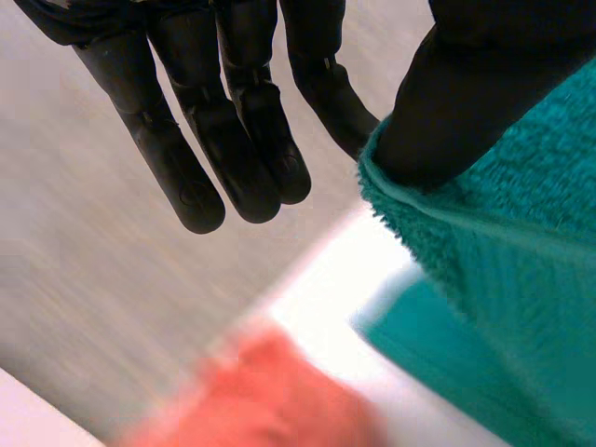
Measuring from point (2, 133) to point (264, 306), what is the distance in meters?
0.440

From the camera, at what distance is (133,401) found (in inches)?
21.32

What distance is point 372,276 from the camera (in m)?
0.468

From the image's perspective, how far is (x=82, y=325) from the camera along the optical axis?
0.520 m

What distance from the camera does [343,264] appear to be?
58.1cm

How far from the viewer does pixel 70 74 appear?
506mm

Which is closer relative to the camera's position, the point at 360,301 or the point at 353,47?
the point at 360,301

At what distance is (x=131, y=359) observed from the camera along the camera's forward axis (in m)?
0.539

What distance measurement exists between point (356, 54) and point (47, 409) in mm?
708

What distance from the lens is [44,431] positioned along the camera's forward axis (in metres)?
0.458

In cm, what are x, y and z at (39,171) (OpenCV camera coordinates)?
(-35.8, -7.6, 50.0)

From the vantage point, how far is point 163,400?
1.815ft

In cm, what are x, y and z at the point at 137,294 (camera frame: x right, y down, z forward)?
(-23.9, 10.1, 53.9)

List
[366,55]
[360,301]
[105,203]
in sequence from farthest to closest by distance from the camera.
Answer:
[366,55] → [105,203] → [360,301]

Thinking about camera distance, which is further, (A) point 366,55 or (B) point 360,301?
(A) point 366,55

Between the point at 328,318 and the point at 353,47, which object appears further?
the point at 353,47

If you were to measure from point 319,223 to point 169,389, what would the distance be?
349 millimetres

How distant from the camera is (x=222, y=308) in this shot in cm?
57.3

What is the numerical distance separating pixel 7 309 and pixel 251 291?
335 millimetres

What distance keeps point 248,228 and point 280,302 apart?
0.132m

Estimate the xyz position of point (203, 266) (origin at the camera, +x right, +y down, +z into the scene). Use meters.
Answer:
(-0.147, 0.062, 0.564)

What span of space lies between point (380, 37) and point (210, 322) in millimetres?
558

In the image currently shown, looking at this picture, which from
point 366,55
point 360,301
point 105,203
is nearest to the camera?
point 360,301
